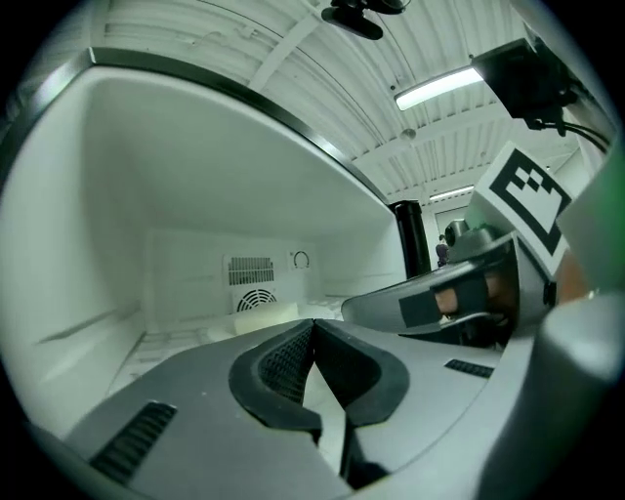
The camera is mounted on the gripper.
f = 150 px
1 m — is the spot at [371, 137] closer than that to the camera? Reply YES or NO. NO
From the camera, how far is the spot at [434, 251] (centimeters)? roughly 528.1 cm
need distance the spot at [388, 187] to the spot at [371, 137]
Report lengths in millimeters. roughly 2247 mm
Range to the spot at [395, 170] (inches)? roughly 126.7 in
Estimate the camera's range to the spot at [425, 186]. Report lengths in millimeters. roughly 3811 mm
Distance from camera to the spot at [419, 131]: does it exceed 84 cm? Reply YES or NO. YES
